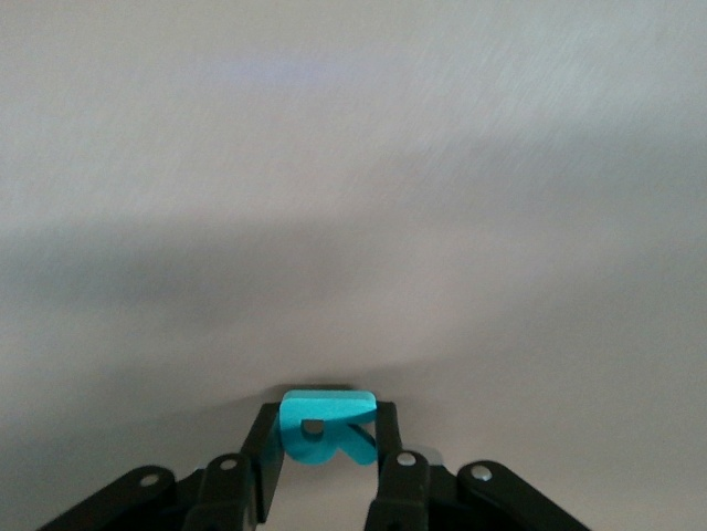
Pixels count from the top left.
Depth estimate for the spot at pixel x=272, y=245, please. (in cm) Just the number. 15.6
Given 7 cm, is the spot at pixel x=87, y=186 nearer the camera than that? no
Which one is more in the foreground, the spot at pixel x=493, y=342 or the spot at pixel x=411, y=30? spot at pixel x=411, y=30
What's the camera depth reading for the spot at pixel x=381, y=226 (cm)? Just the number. 15.6
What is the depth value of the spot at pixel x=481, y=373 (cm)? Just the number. 16.8
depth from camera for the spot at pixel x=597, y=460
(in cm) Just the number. 17.7
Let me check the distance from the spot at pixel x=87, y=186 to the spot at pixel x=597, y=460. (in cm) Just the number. 22.6
